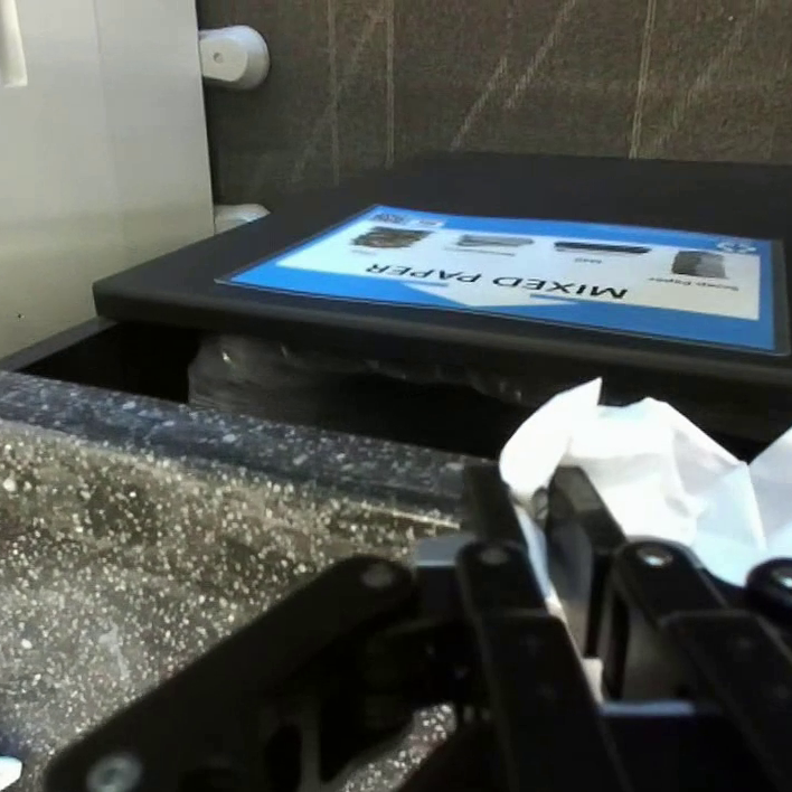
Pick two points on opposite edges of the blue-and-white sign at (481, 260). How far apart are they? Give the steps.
Physical size ~ 28.1 cm
Endpoints: (311, 240), (781, 297)
Apparent size = sqrt((781 - 311)**2 + (297 - 240)**2) = 473 px
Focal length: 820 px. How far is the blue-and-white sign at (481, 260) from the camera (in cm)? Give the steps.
Depth = focal length * physical size / apparent size = 820 * 28.1 / 473 = 48.7 cm
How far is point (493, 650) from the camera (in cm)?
9.6
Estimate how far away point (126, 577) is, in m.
0.276
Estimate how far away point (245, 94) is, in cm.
112.0
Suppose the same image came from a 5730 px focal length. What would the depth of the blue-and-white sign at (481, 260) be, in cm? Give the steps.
Depth = focal length * physical size / apparent size = 5730 * 28.1 / 473 = 340.4 cm
